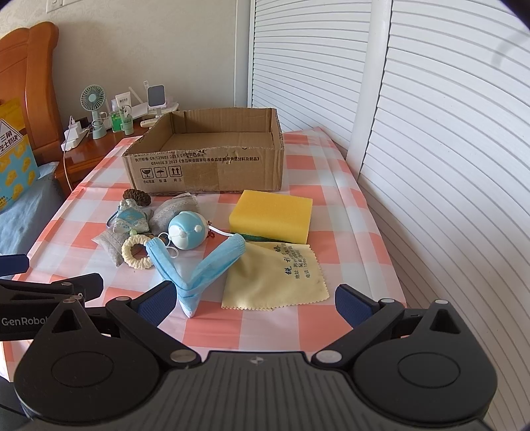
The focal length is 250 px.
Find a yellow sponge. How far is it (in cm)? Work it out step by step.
Pixel: (272, 215)
Edges: (230, 213), (310, 223)
Size in pixels = √((310 − 230)² + (223 − 213)²) = 81 px
True size ≈ 10.0 cm
Distance = focal length × true size / size in pixels = 250 × 10.0 / 81 = 30.9 cm
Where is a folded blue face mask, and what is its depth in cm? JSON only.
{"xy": [199, 269], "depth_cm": 22.2}
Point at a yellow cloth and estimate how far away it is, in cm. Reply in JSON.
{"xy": [275, 278], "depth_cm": 26.5}
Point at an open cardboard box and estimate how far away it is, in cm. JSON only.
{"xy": [205, 166], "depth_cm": 35.5}
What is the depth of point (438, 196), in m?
0.317
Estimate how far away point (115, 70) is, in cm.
76.2
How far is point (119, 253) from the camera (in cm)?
27.6
